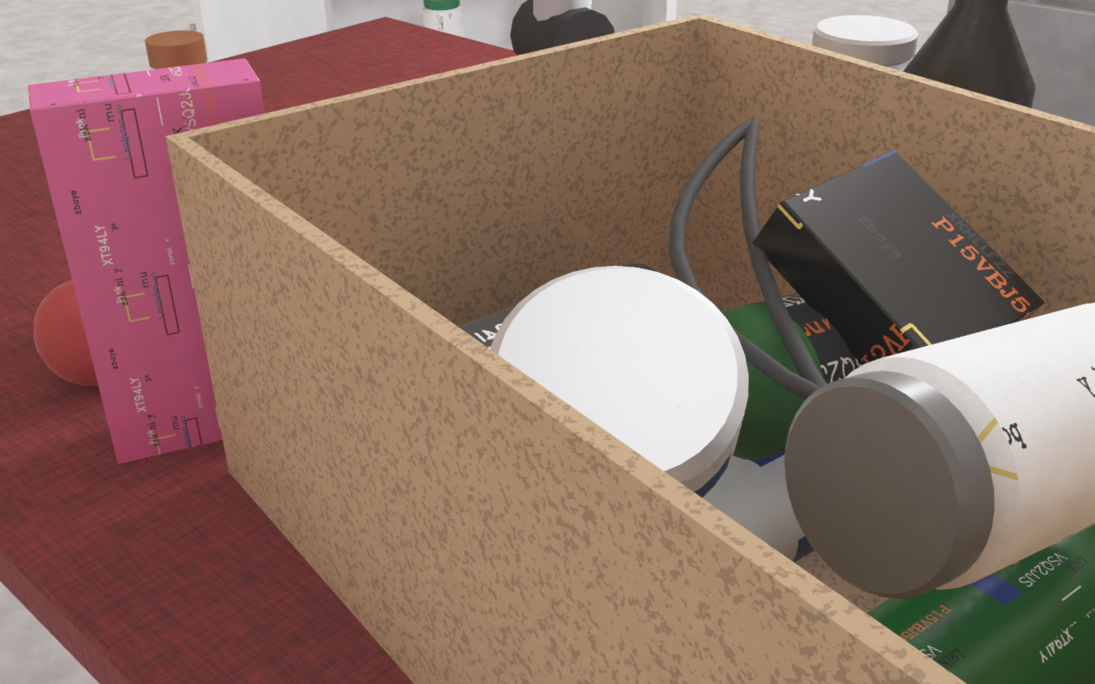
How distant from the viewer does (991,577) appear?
38.3cm

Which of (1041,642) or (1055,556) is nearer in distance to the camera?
(1041,642)

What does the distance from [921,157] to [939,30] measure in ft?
0.360

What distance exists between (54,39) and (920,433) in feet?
12.600

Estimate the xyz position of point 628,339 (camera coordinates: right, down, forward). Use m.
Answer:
(0.026, -0.001, 0.372)

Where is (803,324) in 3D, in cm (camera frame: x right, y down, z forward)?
(9.6, -0.7, 42.8)

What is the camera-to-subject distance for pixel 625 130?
61.3 cm

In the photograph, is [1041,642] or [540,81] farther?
[540,81]

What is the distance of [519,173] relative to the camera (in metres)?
0.580

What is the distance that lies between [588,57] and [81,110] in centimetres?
24.2

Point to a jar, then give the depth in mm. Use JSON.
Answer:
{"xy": [949, 456], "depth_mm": 289}

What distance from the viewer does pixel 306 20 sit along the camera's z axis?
6.161 feet

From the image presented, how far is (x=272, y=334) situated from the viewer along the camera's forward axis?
0.438m

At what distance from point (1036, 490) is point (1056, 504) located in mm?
12

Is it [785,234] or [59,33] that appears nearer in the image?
[785,234]

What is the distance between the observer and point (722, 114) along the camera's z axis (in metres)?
0.623

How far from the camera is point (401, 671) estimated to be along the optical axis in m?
0.441

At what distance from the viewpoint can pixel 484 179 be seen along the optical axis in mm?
568
